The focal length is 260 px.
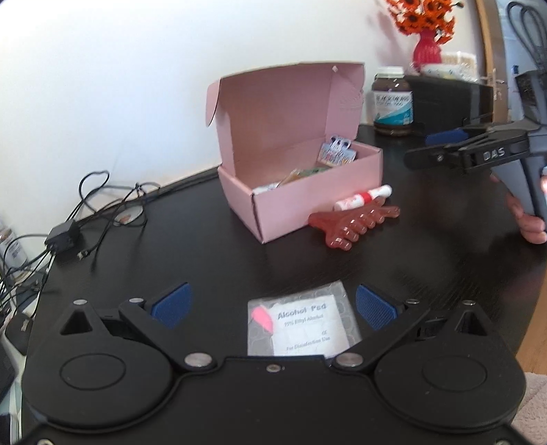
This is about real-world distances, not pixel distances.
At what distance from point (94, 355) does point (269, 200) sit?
207 millimetres

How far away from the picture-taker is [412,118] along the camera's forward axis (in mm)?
551

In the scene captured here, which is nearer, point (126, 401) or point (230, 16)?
point (126, 401)

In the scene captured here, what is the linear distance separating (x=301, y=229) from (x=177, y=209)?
0.685 ft

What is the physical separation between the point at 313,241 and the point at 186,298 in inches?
6.29

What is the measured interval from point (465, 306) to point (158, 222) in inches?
14.79

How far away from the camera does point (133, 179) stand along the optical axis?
1.547 ft

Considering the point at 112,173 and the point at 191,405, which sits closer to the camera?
the point at 191,405

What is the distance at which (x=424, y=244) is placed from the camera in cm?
22.2

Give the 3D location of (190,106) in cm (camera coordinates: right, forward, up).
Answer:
(-17.0, 47.2, 23.7)

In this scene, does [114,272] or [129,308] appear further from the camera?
[114,272]

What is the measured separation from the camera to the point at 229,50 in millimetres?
457

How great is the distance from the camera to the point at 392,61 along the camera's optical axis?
66.3 centimetres

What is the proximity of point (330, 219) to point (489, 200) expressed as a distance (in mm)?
238

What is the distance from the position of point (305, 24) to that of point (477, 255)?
619 millimetres

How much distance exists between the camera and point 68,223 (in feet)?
1.150

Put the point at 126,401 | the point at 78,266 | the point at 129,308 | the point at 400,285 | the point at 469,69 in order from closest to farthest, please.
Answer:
the point at 126,401, the point at 129,308, the point at 400,285, the point at 78,266, the point at 469,69

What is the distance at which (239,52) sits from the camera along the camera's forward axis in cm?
46.9

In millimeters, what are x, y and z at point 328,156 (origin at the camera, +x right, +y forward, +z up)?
(80, 360, 96)

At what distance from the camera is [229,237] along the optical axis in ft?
0.958

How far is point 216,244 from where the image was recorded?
0.936 feet

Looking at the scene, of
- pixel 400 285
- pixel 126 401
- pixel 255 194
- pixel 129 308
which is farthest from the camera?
pixel 255 194

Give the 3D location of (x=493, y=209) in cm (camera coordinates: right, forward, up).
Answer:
(28.4, 24.2, 1.7)
